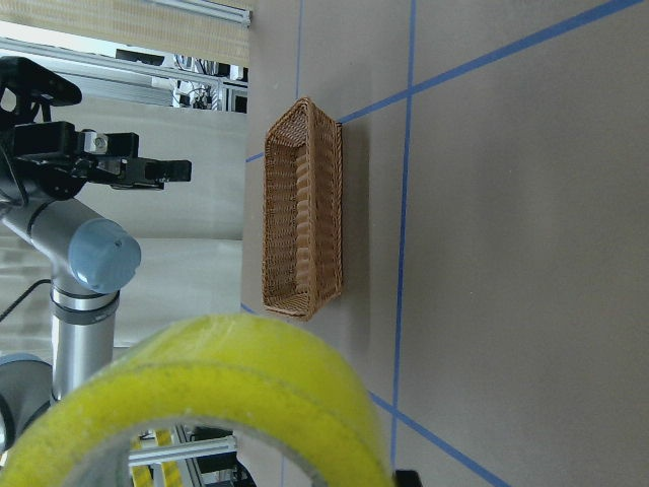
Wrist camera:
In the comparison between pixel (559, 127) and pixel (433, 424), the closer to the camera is pixel (559, 127).
